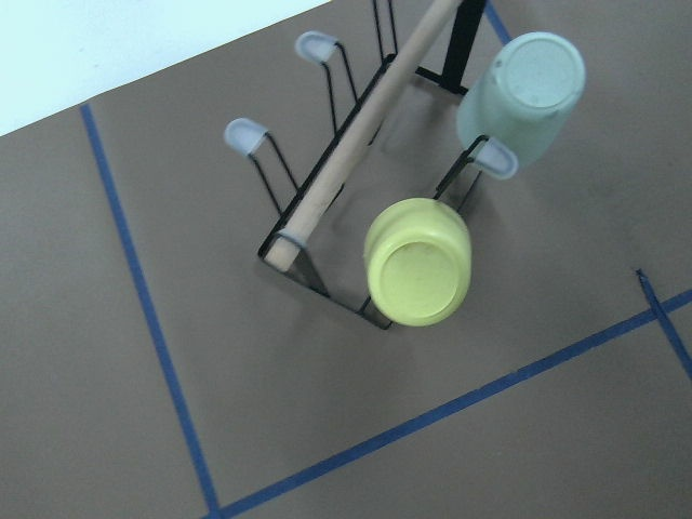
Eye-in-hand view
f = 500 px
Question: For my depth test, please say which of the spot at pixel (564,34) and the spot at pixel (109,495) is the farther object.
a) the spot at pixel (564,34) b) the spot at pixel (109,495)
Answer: a

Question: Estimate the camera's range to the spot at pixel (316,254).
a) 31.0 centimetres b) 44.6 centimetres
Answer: b

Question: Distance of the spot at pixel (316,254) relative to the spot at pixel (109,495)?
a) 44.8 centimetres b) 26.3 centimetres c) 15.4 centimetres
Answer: b

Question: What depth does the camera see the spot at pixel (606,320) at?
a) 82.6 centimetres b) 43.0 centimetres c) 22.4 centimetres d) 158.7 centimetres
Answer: b

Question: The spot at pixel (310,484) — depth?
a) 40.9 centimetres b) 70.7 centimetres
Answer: a

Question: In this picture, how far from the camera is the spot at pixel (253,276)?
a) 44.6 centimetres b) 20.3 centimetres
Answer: a

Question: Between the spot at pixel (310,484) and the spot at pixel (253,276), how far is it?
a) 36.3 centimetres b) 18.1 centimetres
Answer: b

